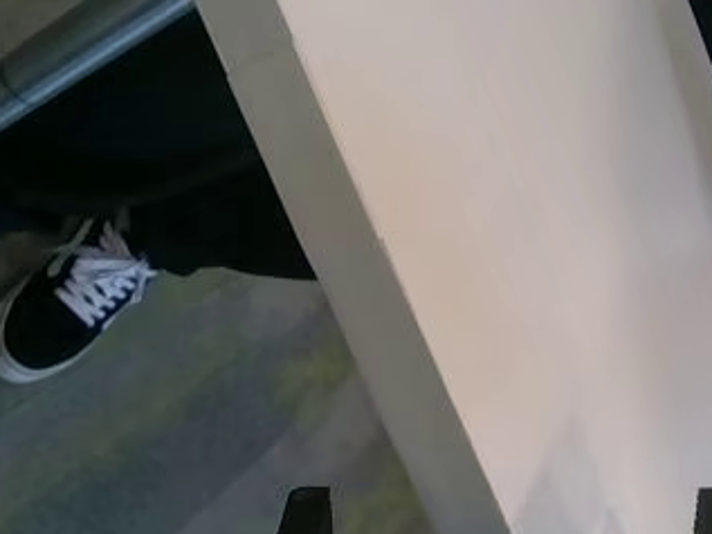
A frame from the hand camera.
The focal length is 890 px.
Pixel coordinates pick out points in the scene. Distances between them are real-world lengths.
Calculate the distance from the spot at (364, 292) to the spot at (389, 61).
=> Estimated: 44 millimetres.
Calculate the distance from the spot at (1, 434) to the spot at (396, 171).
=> Estimated: 900 millimetres.
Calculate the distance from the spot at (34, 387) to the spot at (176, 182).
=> Estimated: 335 millimetres.
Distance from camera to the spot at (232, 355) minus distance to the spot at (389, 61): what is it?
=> By about 1081 millimetres.
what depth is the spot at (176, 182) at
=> The camera is 810 millimetres from the spot at (176, 182).
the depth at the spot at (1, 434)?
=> The camera is 952 millimetres from the spot at (1, 434).
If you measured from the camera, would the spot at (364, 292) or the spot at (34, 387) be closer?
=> The nearer one is the spot at (364, 292).
